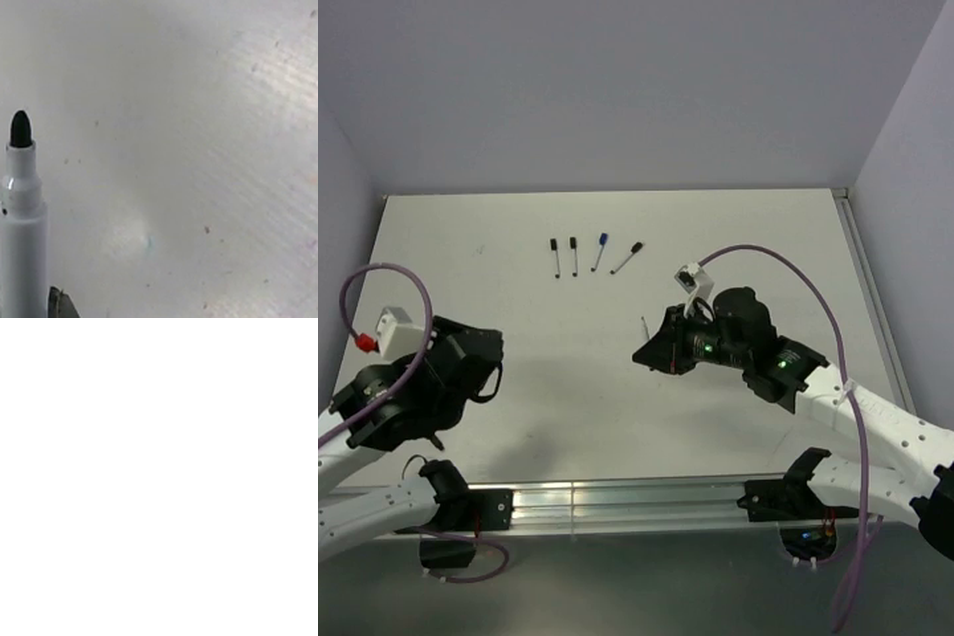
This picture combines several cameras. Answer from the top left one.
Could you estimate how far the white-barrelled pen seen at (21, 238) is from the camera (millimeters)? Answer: Maybe 104 mm.
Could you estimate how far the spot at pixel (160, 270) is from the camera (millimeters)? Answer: Maybe 347 mm.
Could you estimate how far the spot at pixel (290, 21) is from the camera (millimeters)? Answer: Maybe 345 mm.
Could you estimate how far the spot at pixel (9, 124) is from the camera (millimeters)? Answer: Maybe 439 mm.
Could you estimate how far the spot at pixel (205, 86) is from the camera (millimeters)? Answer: Maybe 362 mm.
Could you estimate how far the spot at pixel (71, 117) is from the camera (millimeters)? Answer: Maybe 409 mm.
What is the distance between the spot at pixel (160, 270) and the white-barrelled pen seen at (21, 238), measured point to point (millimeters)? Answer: It comes to 249 mm.
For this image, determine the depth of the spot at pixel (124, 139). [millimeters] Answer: Roughly 382 mm from the viewpoint.
